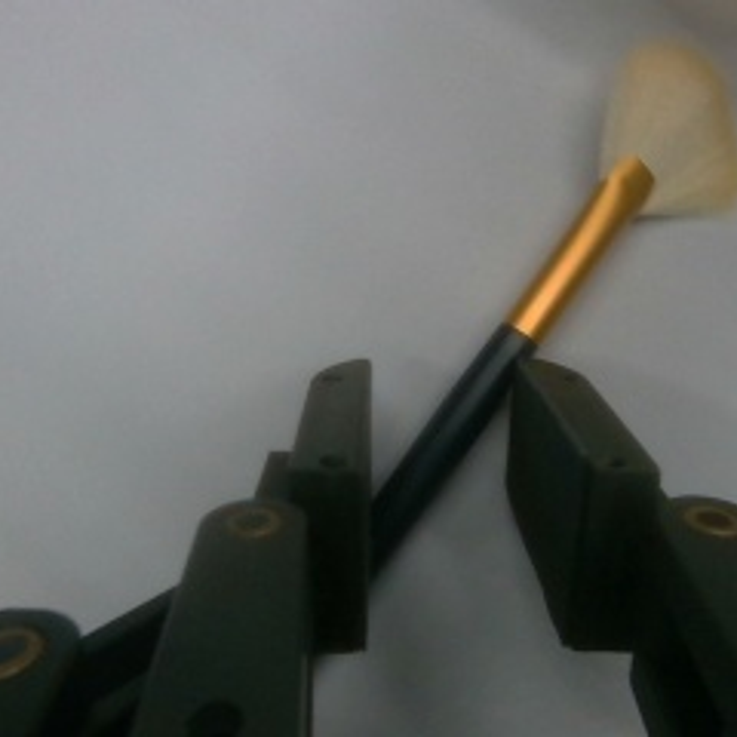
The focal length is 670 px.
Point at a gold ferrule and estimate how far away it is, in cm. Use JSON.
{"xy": [621, 191], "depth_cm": 11.8}
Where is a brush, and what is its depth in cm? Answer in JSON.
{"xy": [670, 161], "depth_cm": 12.0}
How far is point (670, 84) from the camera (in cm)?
12.2
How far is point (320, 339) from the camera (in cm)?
11.9
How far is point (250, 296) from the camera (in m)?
0.12
